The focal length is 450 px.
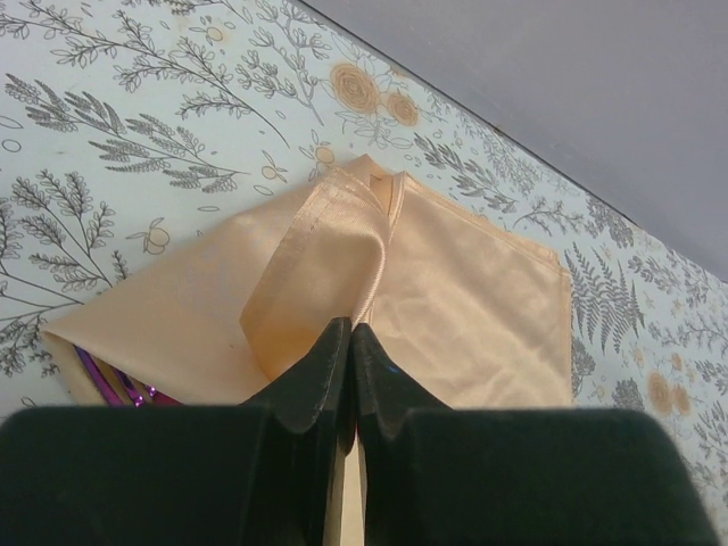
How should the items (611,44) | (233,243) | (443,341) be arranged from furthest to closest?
1. (611,44)
2. (443,341)
3. (233,243)

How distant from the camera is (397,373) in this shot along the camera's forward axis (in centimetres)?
9.7

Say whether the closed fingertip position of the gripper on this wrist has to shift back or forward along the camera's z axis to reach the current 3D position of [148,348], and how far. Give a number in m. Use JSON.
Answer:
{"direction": "forward", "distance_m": 0.044}

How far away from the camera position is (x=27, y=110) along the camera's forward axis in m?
0.196

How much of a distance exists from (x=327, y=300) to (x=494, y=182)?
0.868ft

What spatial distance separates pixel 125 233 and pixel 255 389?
9.4cm

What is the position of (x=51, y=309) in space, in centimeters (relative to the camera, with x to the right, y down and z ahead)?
(-12.4, 1.3, 18.1)

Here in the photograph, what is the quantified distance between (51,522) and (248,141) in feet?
0.802

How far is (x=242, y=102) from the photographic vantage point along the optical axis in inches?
10.10

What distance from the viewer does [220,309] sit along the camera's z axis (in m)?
0.217

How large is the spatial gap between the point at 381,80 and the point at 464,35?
75mm

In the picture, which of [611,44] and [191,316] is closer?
[191,316]

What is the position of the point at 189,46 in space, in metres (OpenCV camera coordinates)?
(-0.093, -0.130, 0.248)

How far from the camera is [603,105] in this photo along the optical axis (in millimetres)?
373

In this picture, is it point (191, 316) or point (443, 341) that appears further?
point (443, 341)

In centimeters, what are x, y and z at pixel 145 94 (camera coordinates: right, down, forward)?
(-10.8, -9.3, 22.7)

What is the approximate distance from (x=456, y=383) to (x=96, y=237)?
21.7cm

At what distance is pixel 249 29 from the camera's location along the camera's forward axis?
274 millimetres

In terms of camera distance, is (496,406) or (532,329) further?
(532,329)

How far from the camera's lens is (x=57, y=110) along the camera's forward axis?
0.664 ft

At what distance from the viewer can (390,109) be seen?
0.322m

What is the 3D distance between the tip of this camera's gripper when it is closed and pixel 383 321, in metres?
0.120

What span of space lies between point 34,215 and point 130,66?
0.307 feet

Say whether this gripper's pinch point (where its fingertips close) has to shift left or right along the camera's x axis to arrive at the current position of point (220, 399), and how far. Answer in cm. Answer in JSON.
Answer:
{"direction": "left", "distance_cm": 6.0}

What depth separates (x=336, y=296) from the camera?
0.146 m

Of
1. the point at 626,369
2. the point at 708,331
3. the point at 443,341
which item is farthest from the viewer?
the point at 708,331

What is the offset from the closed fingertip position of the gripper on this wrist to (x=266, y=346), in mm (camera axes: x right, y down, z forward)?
(-31, 7, 12)
